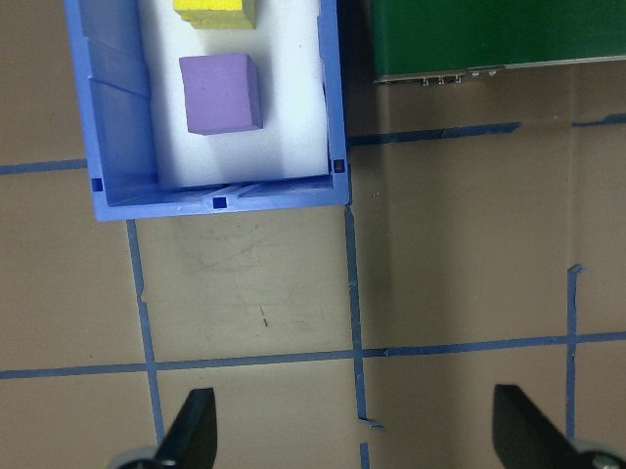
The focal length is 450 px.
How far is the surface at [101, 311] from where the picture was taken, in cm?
approximately 52.5 centimeters
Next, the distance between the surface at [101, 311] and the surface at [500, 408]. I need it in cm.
approximately 49.6 centimeters
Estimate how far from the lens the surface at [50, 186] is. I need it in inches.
approximately 19.7 inches
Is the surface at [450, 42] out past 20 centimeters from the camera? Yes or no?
yes
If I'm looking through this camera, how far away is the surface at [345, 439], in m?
approximately 0.539 meters
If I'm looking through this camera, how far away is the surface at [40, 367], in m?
approximately 0.540 meters
